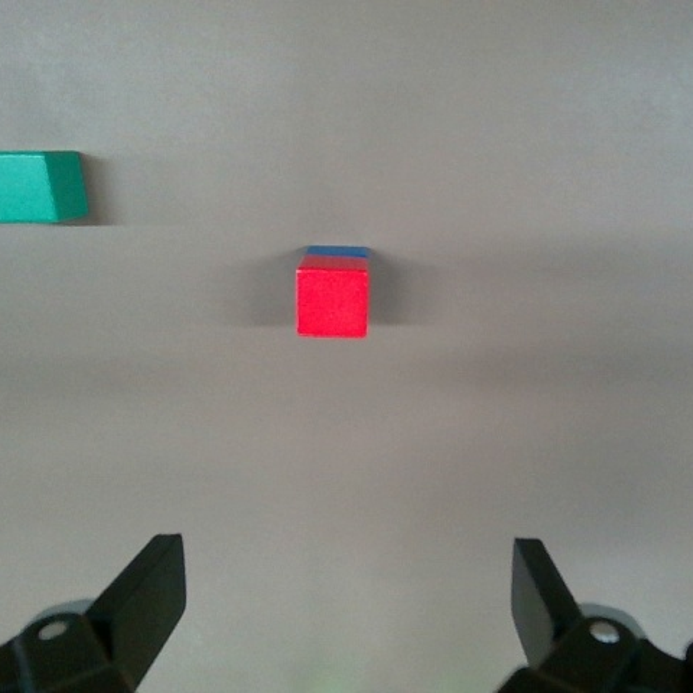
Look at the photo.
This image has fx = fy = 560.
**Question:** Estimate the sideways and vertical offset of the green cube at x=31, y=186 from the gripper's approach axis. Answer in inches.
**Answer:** left 9.6 in, up 5.8 in

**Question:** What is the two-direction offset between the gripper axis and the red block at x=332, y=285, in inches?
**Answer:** left 1.1 in, up 3.0 in

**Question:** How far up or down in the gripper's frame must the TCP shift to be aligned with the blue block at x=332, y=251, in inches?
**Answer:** up 4.1 in

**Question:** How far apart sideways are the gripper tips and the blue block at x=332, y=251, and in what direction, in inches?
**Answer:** left 1.3 in

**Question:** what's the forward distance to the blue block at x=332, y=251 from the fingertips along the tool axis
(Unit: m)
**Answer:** 0.294 m

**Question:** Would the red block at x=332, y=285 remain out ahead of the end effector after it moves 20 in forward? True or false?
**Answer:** false

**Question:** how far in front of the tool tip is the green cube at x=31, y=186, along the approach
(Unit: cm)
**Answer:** 24.9 cm

